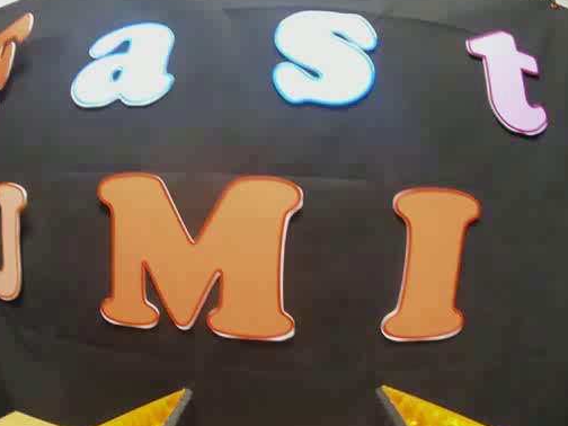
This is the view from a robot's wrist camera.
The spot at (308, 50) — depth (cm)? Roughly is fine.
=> The spot at (308, 50) has a depth from the camera of 60 cm.
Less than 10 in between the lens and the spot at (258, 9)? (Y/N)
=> N
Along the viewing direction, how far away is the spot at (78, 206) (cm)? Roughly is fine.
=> The spot at (78, 206) is at a depth of 58 cm.
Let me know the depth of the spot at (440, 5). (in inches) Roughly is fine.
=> The spot at (440, 5) has a depth from the camera of 24 in.
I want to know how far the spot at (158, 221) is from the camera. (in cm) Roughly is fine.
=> The camera is separated from the spot at (158, 221) by 57 cm.
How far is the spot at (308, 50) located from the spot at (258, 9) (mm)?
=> In the real scene, the spot at (308, 50) and the spot at (258, 9) are separated by 151 mm, point to point.
